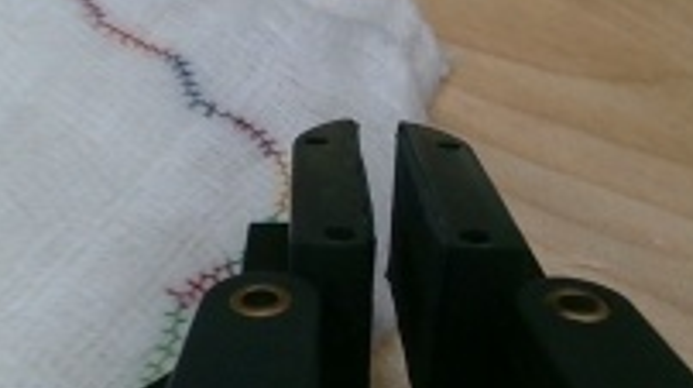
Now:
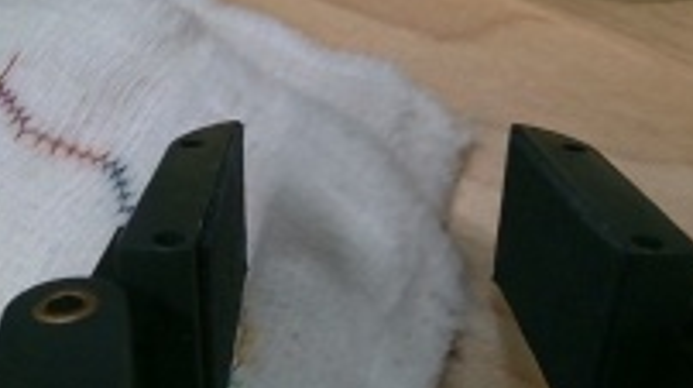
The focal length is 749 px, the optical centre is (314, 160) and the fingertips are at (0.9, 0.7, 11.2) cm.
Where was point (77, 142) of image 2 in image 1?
[144, 37]
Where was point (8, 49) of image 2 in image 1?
out of view
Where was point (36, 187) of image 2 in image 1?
[109, 65]
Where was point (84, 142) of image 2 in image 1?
[150, 38]
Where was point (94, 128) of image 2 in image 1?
[160, 28]
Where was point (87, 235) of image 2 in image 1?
[156, 106]
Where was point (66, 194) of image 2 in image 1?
[135, 73]
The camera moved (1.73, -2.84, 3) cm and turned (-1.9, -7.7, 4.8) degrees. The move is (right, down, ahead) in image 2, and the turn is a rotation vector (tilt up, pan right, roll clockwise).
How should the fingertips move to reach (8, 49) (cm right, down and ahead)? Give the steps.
In image 1: out of view, so can't triangulate
Depth ≈ 13.7 cm
Right of the camera = (x - centre x) · depth / focal length = (8 - 314) · 13.7 / 749 = -5.6 cm
Down from the camera = (y - centre y) · depth / focal length = (49 - 160) · 13.7 / 749 = -2.0 cm
From the fingertips = (right, down, depth) - fingertips = (-5.6, -2.0, 13.7) - (0.9, 0.7, 11.2) = (-6.5, -2.7, 2.5) cm
Would the fingertips close on that exact spot? no
